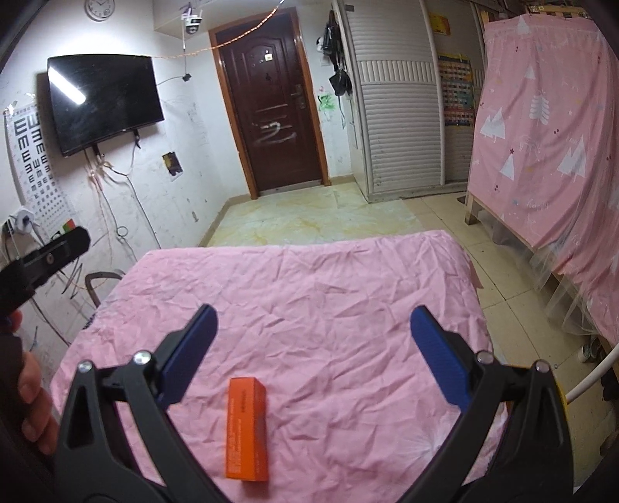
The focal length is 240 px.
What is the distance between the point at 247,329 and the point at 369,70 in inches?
75.33

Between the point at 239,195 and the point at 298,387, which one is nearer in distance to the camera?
the point at 298,387

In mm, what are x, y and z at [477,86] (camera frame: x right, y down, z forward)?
(1516, -1454, 1443)

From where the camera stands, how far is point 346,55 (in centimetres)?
136.0

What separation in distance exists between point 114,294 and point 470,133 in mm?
2583

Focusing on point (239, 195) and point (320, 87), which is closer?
point (320, 87)

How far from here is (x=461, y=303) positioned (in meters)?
0.201

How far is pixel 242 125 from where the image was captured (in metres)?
2.224

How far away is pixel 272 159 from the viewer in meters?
2.458

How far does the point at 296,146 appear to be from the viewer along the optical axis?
2391 millimetres

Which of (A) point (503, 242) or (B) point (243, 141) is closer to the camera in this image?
(A) point (503, 242)

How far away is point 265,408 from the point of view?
0.162 m

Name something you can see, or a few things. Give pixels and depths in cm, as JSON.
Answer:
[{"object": "box", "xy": [248, 428], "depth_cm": 13.1}]

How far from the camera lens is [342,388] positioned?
170mm

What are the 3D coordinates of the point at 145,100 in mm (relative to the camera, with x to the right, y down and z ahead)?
(-1121, -952, 1069)

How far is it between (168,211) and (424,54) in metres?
2.344

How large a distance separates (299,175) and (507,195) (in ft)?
6.821

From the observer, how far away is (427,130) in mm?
1688
